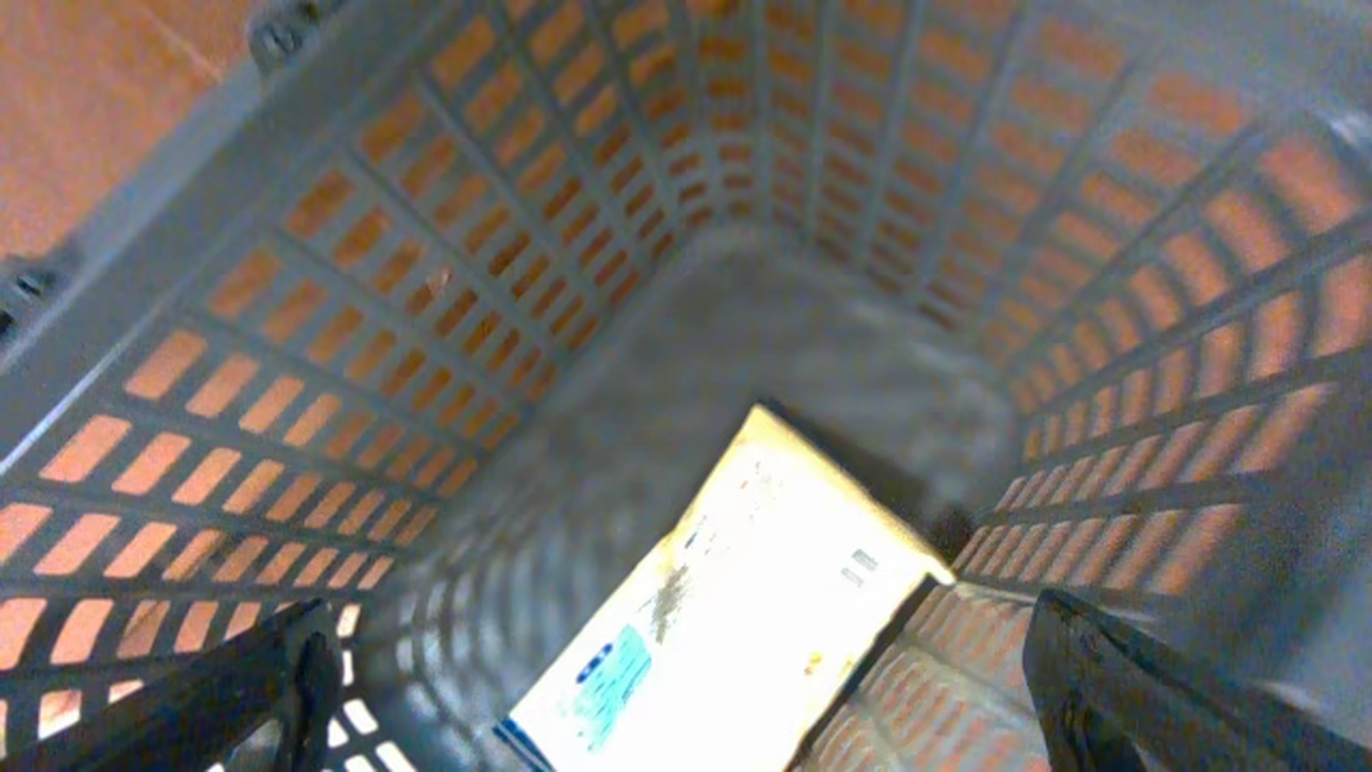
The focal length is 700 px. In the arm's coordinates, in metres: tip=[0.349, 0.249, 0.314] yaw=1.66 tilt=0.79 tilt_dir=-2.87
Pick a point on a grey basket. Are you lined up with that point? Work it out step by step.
Grey basket: at (530, 226)
Where the gripper would land, going straight down: (777, 625)
Error right in the image ~ -0.102 m
Error up in the image ~ 0.172 m
Image right, in the arm's axes = (cos(yaw), sin(yaw)) = (cos(1.66), sin(1.66)) = (-0.089, 0.996)
Image up, in the arm's axes = (-sin(yaw), cos(yaw)) = (-0.996, -0.089)
Move = error right * image right + error up * image up = -0.102 * (-0.089, 0.996) + 0.172 * (-0.996, -0.089) = (-0.162, -0.117) m
Goal = tip + move = (0.349, 0.249) + (-0.162, -0.117) = (0.187, 0.132) m
Distance to move = sqrt((-0.162)**2 + (-0.117)**2) = 0.200 m
Lined up (within 0.02 m)? 0.200 >= 0.02, so no
